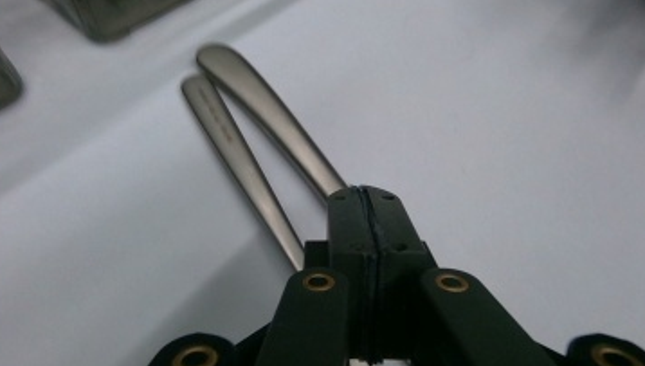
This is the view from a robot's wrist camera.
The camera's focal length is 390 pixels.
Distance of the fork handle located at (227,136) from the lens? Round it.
The fork handle located at (227,136) sits about 15 cm away.

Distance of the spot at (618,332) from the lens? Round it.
The spot at (618,332) sits about 15 cm away.

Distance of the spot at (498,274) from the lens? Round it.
The spot at (498,274) sits about 15 cm away.

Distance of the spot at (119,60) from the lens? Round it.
The spot at (119,60) sits about 17 cm away.

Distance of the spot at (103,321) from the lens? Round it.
The spot at (103,321) sits about 12 cm away.

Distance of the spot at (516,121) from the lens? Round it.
The spot at (516,121) sits about 19 cm away.

